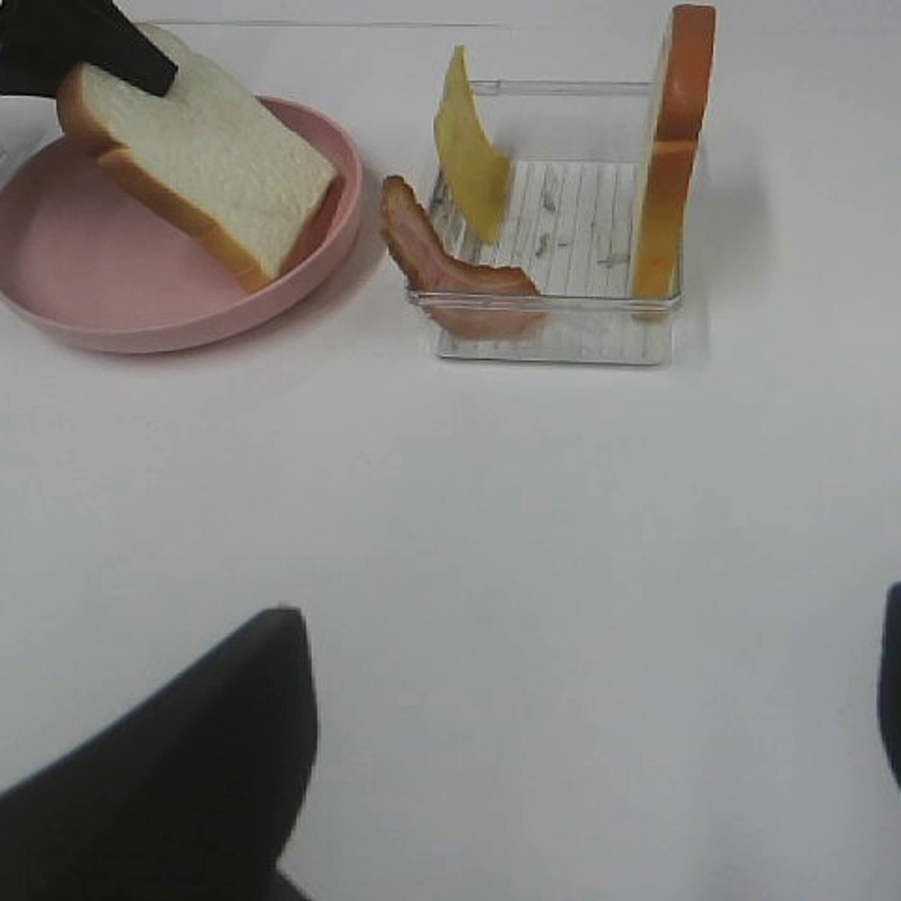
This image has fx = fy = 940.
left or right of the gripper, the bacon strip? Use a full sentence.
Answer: To line up with the bacon strip, the gripper must shift left.
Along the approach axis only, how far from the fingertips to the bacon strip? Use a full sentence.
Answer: In the pointing direction, the distance still to close between the jaws and the bacon strip is 34.2 cm.
